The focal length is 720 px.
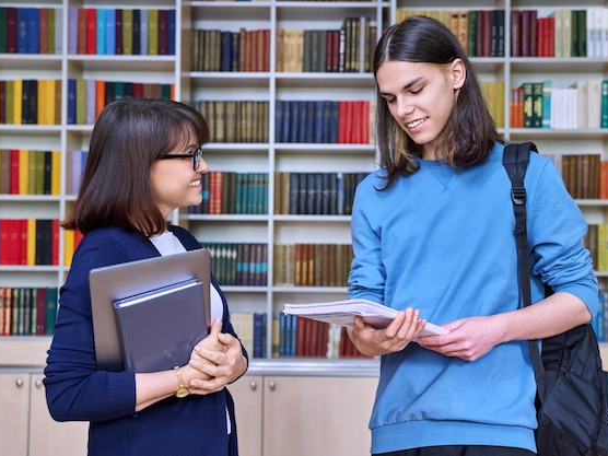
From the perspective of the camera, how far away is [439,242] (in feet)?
4.43

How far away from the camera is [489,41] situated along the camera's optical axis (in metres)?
3.68

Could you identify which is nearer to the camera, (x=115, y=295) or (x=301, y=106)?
(x=115, y=295)

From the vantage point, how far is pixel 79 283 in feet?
4.46

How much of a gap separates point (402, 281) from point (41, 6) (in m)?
3.43

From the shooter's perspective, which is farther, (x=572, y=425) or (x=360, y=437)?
(x=360, y=437)

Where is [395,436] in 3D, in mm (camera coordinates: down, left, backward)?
(379, -166, -1301)

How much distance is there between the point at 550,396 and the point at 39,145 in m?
3.47

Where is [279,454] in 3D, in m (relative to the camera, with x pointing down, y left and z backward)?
(1.07, 0.12, -3.39)

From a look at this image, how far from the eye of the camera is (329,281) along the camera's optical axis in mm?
3801

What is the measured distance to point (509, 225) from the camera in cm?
133

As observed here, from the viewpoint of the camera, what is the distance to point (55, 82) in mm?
3753

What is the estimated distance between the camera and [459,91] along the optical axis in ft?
4.72

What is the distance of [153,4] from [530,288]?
3.26 meters

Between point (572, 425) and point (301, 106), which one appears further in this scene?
point (301, 106)

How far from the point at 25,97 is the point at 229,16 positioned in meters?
1.18

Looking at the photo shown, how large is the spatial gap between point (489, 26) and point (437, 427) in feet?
9.43

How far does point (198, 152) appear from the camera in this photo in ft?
5.30

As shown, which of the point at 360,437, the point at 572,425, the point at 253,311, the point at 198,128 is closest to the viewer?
the point at 572,425

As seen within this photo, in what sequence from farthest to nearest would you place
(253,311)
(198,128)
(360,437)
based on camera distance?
1. (253,311)
2. (360,437)
3. (198,128)

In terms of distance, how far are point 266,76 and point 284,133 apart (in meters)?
0.32

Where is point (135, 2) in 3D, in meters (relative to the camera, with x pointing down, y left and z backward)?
(-1.25, 0.94, -4.01)

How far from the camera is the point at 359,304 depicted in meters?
1.22
